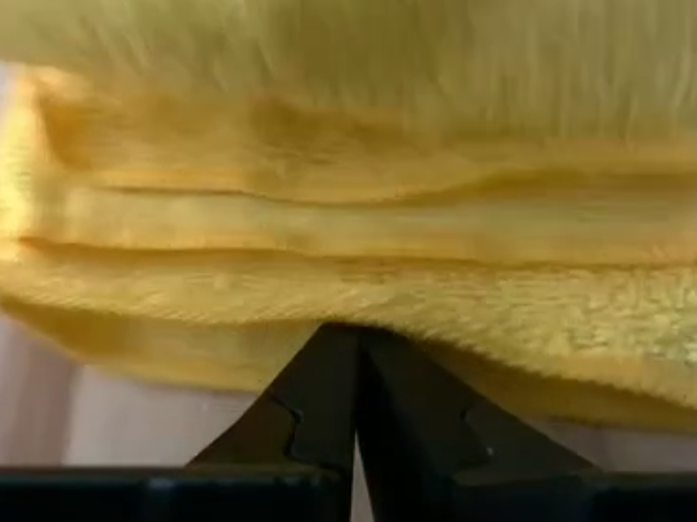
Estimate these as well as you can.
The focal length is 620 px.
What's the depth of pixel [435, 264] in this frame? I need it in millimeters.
About 99 millimeters
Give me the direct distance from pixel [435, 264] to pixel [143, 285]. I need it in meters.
About 0.048 meters
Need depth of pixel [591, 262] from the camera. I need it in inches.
About 3.8 inches
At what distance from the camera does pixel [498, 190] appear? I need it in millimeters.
About 99 millimeters
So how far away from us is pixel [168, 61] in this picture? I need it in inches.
About 3.4 inches
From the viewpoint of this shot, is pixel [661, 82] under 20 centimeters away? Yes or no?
Yes
